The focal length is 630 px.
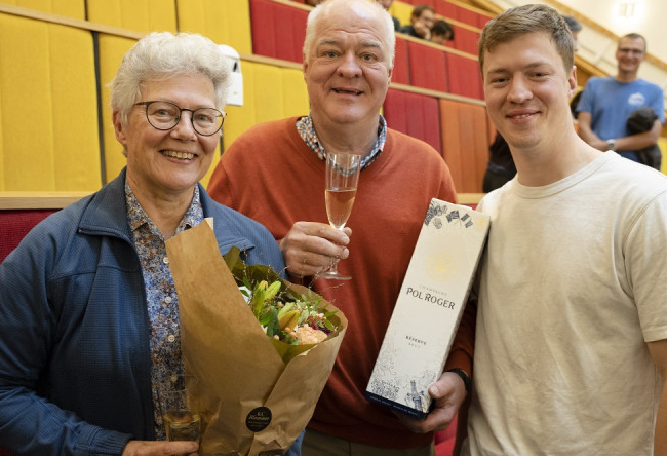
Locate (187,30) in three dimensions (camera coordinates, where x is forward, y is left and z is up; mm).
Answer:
(2327, 547, 739)

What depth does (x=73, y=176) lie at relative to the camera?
1.62 m

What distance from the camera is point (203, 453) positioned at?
0.69 meters

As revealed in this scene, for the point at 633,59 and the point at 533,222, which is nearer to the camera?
the point at 533,222

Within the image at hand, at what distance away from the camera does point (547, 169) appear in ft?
2.74

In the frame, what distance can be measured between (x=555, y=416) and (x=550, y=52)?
0.47 m

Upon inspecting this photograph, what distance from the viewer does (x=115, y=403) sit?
717mm

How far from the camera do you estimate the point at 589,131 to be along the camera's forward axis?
9.69ft

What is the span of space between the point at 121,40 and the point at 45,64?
0.79 ft

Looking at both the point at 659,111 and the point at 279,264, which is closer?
the point at 279,264

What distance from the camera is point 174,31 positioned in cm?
235

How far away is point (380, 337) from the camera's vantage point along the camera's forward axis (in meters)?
0.98

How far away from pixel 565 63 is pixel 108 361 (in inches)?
27.4

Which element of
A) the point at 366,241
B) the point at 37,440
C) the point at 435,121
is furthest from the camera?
the point at 435,121

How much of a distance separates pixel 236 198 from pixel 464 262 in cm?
39

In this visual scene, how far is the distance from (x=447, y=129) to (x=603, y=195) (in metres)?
1.86

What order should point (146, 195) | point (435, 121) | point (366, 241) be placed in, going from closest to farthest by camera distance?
point (146, 195)
point (366, 241)
point (435, 121)

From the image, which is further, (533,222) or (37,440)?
(533,222)

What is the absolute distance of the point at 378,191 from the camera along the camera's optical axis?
1012 millimetres

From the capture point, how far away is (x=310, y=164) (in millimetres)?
1025

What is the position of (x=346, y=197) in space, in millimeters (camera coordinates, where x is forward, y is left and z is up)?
(845, -17, 41)

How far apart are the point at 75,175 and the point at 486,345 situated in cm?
120

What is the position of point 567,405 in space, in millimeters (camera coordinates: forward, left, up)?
(781, -290, -219)
